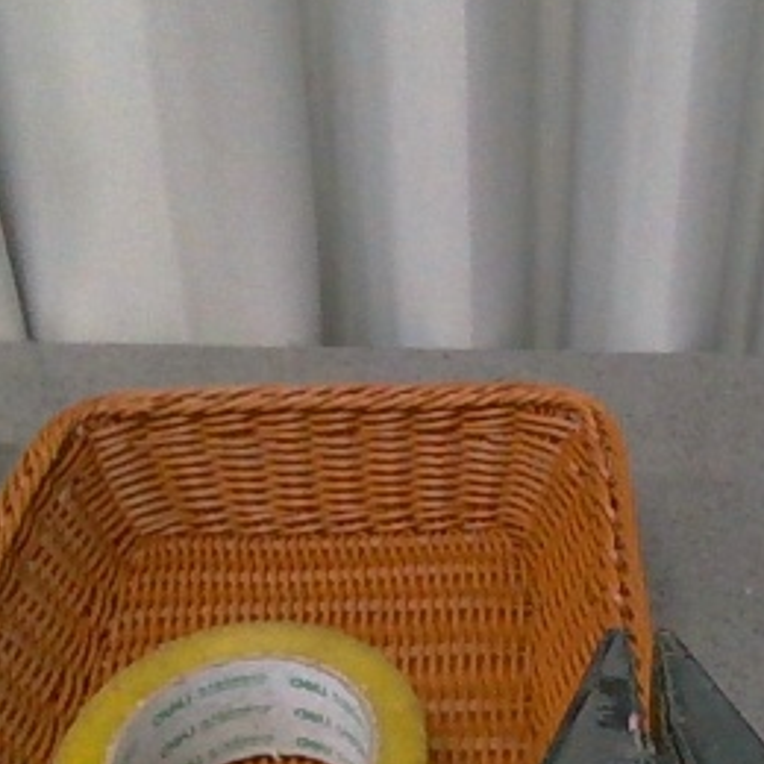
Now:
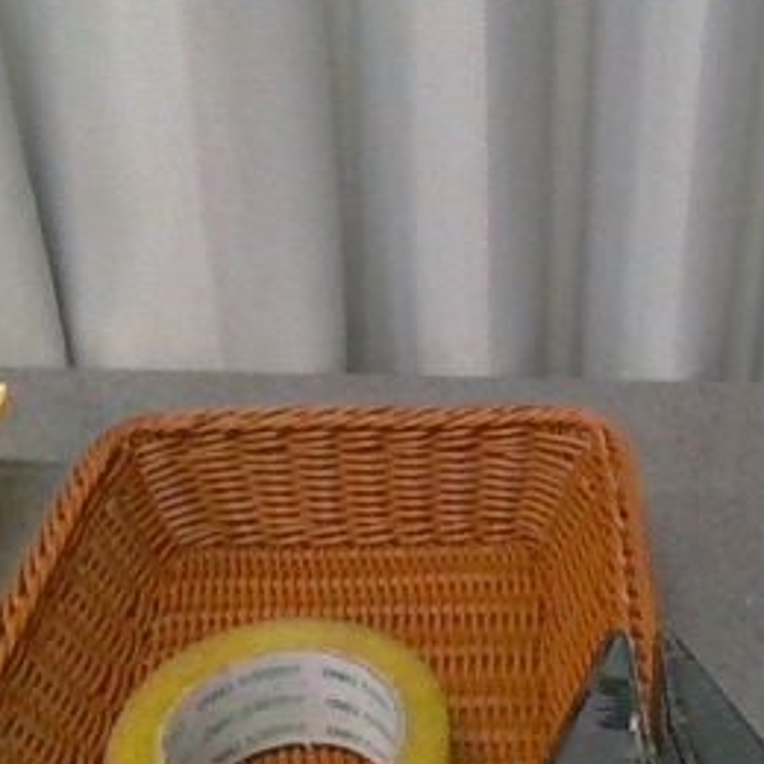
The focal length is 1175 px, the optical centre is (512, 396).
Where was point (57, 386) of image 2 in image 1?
[14, 362]
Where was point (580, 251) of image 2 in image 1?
[566, 217]
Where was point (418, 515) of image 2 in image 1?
[396, 502]
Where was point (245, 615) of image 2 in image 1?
[210, 612]
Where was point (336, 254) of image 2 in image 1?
[308, 221]
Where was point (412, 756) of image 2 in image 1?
out of view
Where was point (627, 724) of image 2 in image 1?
on the gripper
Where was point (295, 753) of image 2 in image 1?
out of view
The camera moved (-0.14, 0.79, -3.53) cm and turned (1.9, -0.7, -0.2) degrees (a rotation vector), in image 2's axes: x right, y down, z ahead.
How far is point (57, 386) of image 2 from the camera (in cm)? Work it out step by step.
Match in image 1: (14, 362)
Lens distortion: small
Corrected for the turn = (14, 362) rotated by (-1.9, 0.7, 0.2) degrees = (31, 399)
Parallax in x = 31 − 57 = -26 px
Pixels from centre = 31 − 512 = -481 px
Depth = (focal length × move right − pixels from centre × move ahead) / parallax = (1175 × (-0.14) − (-481) × (-3.53)) / (-26) = (-164.5 − 1697.93) / (-26) = -1862.43 / (-26) = 71.6 cm
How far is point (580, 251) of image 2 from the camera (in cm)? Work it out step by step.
Match in image 1: (566, 217)
Lens distortion: small
Corrected for the turn = (566, 217) rotated by (-1.9, 0.7, 0.2) degrees = (581, 257)
Parallax in y = 257 − 251 = 6 px, too small to triangulate
Depth by eye ≈ 72.5 cm
